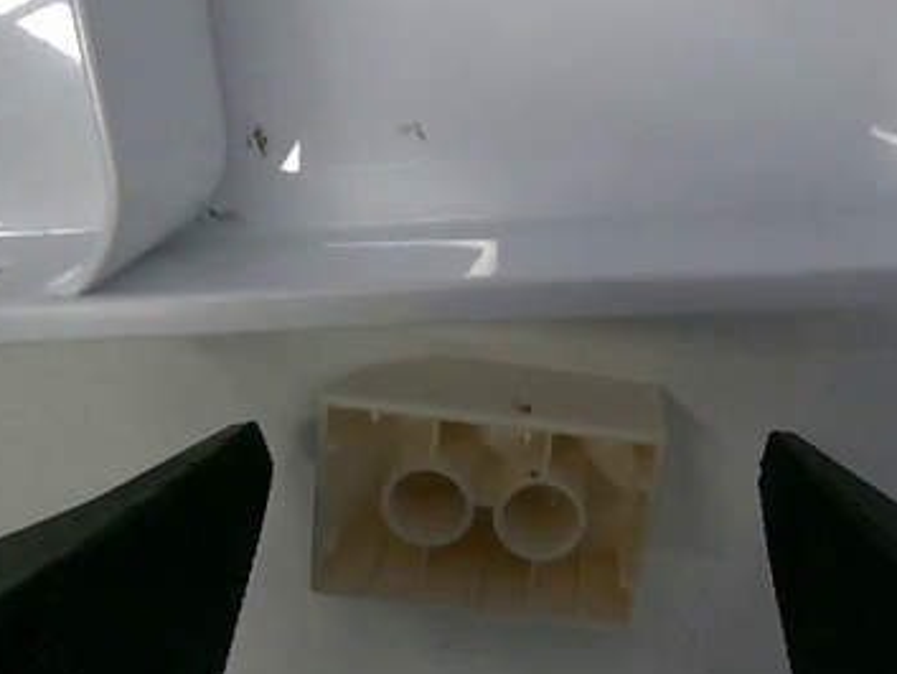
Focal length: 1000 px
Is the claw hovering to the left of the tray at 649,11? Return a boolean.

True

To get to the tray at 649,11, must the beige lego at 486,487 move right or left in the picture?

right

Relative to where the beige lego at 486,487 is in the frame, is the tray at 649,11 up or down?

up

